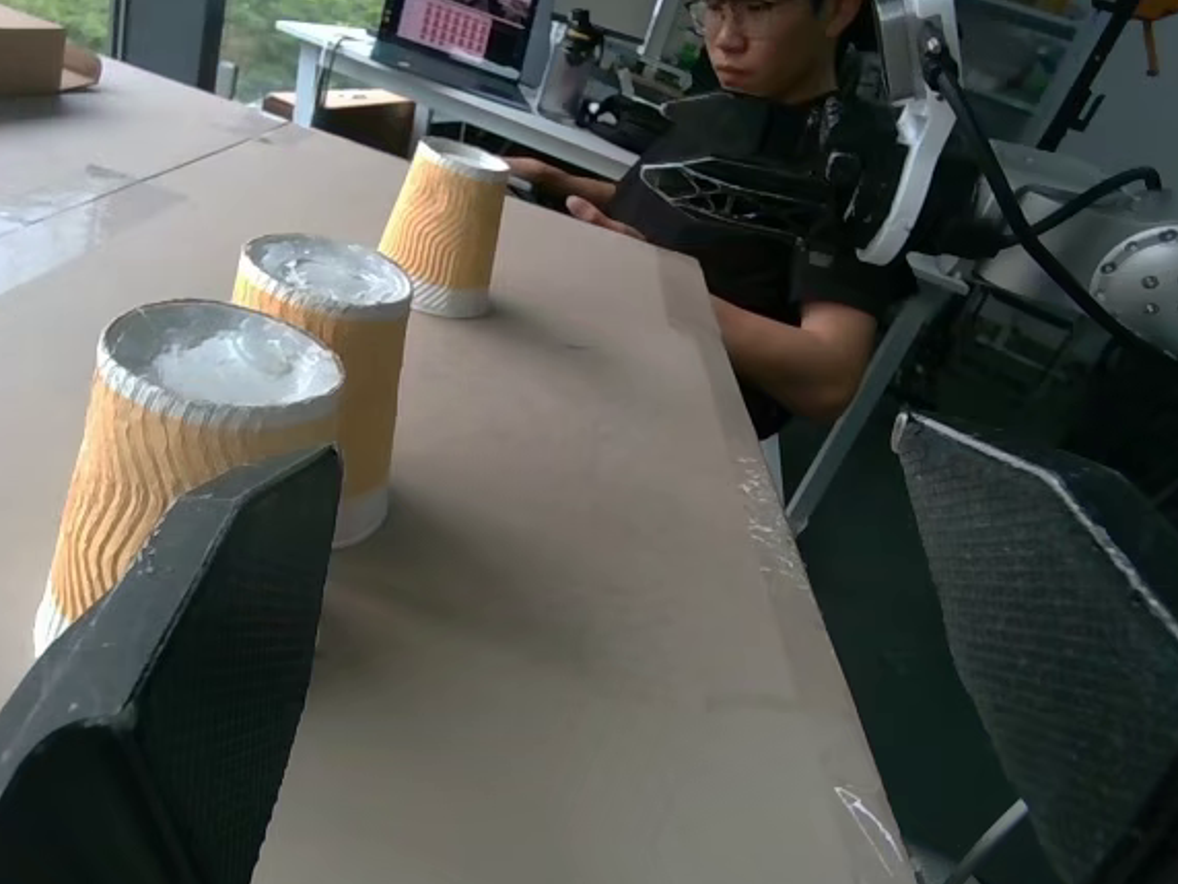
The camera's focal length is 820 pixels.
> What depth does the camera see the cup at (443,231) at? I need it in metres. No need to be exact. Just the number.
0.44
> Does the cup at (443,231) measure less than 0.1 meters from side to side? Answer yes or no.
Yes.
> How long is the cup at (443,231) from one end to the other? I need it in metres. No need to be exact. Just the number.
0.10
